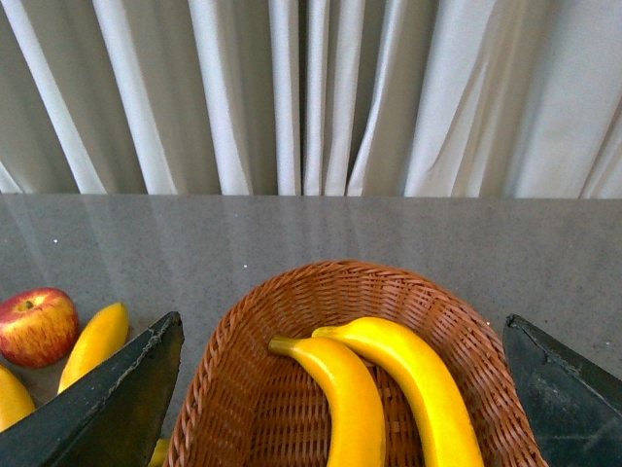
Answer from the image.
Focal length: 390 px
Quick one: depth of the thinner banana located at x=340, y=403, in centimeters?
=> 28.1 cm
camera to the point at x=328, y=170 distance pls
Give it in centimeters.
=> 63.6 cm
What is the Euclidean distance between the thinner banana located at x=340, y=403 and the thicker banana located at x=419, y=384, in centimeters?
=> 6.3 cm
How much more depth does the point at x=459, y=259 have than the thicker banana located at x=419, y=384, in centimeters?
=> 22.3 cm
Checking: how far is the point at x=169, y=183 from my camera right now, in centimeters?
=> 67.2 cm
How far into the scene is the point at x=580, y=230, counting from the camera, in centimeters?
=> 57.6 cm
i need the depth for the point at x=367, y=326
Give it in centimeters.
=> 34.4 cm
